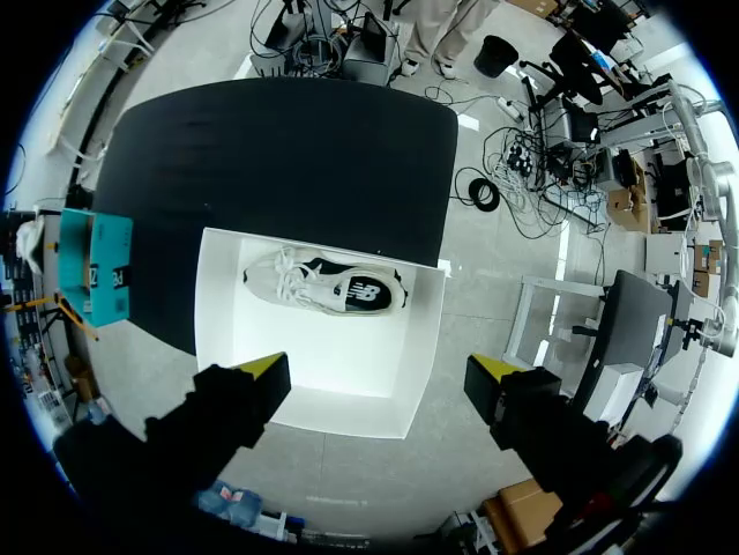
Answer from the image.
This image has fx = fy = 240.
Let's figure out how wide the sneaker at x=298, y=278 is. -> About 8.4 centimetres.
Could you estimate how far the shoebox at x=360, y=369 is from the camera? -> About 48.1 centimetres.
